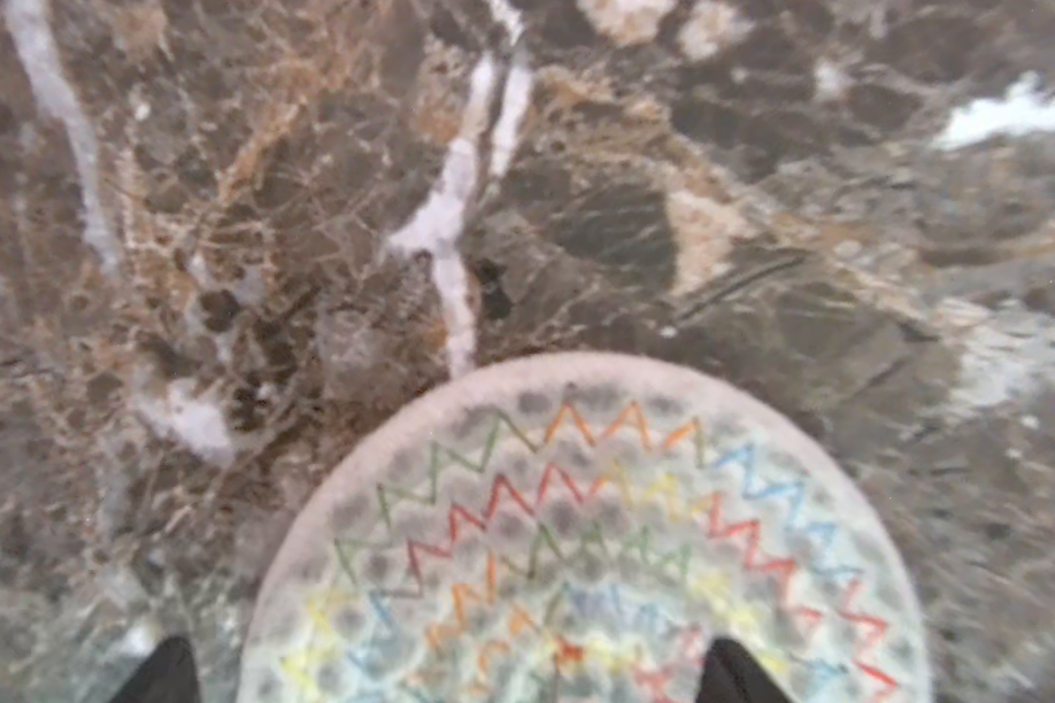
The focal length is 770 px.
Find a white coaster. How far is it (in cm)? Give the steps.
Position in the image: (583, 514)
Edges: (246, 642), (924, 642)
Size in pixels = 924 - 246 = 678 px
Real size ≈ 10.0 cm
Distance = focal length × real size / size in pixels = 770 × 10.0 / 678 = 11.4 cm
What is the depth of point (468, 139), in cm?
11.3
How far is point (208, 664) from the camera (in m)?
0.114
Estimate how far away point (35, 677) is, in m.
0.111
